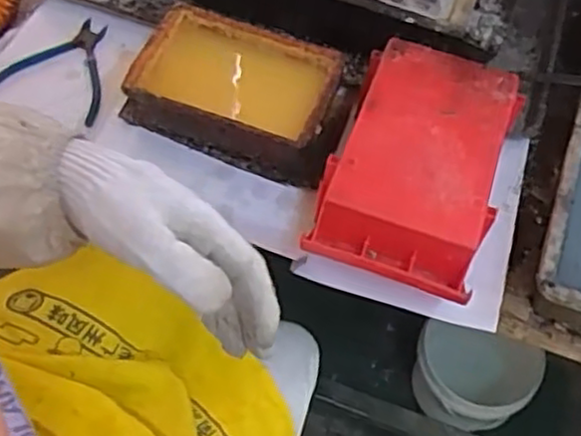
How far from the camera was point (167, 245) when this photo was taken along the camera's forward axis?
0.39m

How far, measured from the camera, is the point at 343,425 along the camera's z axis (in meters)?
1.40

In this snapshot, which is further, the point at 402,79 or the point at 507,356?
the point at 507,356

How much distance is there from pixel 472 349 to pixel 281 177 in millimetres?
780

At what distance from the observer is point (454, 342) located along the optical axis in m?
1.38

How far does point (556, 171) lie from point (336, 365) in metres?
0.83

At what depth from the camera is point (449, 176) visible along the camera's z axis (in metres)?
0.61

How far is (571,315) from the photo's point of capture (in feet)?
2.25

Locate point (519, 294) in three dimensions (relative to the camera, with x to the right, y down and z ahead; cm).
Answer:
(22.8, 7.6, 70.1)

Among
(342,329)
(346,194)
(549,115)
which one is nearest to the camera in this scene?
(346,194)

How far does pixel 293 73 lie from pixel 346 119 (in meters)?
0.08

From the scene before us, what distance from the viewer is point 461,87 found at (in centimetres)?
66.9

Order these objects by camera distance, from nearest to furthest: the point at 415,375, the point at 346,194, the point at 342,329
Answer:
the point at 346,194 → the point at 415,375 → the point at 342,329

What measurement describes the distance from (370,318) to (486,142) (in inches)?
36.62

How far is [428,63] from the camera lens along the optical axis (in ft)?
2.24

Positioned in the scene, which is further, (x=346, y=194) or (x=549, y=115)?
(x=549, y=115)

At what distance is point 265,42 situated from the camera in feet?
2.50

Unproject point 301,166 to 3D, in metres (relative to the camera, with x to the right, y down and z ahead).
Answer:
(0.011, -0.053, 0.728)

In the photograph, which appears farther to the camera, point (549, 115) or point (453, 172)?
point (549, 115)

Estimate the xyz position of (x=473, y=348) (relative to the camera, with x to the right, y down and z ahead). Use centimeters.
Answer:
(35.3, 25.1, 136.4)

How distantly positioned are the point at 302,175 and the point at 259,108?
0.358 feet

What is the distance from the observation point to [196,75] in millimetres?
789

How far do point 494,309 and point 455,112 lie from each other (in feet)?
0.61
